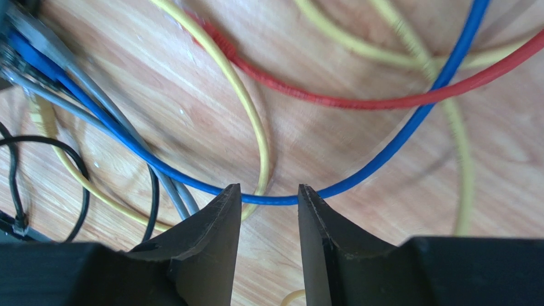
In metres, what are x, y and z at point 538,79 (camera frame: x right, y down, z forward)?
(0.128, -0.035, 0.142)

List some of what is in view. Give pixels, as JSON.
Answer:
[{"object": "yellow cable", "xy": [248, 103]}, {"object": "blue cable", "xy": [265, 198]}, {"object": "red cable", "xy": [365, 101]}]

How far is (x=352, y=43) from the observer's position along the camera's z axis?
0.498 ft

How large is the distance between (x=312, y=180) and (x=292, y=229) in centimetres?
5.2

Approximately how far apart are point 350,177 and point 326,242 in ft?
0.370

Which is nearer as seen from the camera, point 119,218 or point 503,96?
point 503,96

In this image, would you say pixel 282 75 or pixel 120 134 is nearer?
pixel 282 75

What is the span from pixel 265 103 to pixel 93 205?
0.692 feet

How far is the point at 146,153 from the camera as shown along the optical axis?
0.678 feet

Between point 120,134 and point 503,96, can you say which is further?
point 120,134

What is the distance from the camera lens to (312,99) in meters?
0.170

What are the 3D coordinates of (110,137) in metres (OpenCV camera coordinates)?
(-0.126, -0.012, 0.228)

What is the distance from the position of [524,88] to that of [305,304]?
0.243 m

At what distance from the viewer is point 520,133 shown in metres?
0.156

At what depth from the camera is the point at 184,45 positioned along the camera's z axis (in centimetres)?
17.5

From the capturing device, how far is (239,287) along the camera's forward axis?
29.3 cm

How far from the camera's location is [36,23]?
176 millimetres

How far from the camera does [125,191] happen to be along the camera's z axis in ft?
0.846
